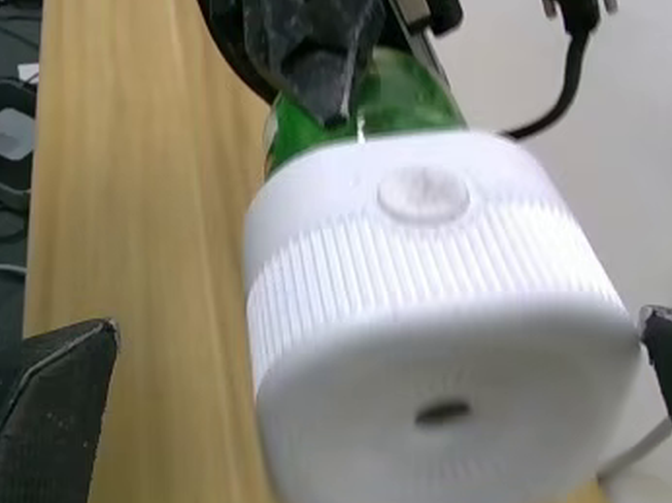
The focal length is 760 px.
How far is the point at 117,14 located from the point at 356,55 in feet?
1.682

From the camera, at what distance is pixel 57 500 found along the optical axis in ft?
0.265

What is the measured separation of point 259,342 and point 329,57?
0.202 ft

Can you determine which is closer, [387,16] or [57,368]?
[57,368]

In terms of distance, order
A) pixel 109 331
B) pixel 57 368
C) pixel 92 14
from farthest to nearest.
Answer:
pixel 92 14 > pixel 109 331 > pixel 57 368

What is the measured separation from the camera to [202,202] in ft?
1.551

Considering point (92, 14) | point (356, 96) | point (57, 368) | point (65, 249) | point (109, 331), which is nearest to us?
point (57, 368)

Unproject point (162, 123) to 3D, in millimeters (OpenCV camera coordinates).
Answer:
(-119, -88, 518)

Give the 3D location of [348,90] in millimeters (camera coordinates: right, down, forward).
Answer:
(2, -28, 133)

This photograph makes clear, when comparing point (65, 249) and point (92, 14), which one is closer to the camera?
point (65, 249)

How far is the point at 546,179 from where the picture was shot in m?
0.116

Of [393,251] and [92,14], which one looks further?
[92,14]

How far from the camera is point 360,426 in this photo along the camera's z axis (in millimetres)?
104

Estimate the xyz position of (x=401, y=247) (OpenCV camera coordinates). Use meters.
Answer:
(0.009, 0.000, 0.101)

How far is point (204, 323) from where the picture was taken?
408 mm

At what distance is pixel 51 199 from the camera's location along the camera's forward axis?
0.447 meters

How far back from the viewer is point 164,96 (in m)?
0.538

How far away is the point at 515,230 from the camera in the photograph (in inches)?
4.05

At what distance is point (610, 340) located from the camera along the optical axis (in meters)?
0.100

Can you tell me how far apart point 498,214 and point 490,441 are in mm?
35

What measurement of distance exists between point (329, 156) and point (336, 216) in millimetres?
13

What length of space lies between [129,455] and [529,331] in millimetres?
290

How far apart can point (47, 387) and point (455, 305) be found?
48mm
